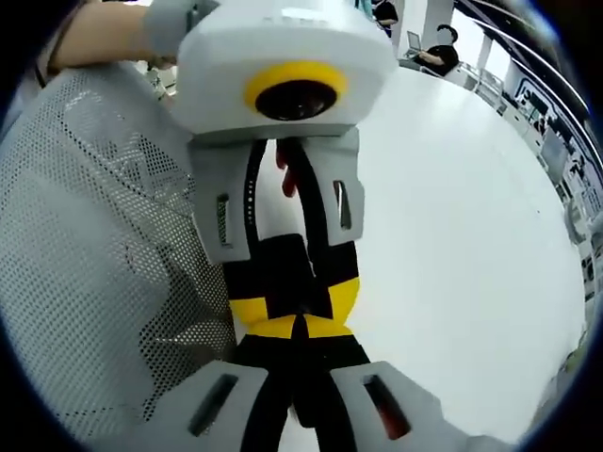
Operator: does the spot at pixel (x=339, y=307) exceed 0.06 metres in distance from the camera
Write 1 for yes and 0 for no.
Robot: 1
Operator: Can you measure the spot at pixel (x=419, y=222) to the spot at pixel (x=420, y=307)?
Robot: approximately 0.089 metres
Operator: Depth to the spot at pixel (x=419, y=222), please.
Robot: approximately 0.184 metres
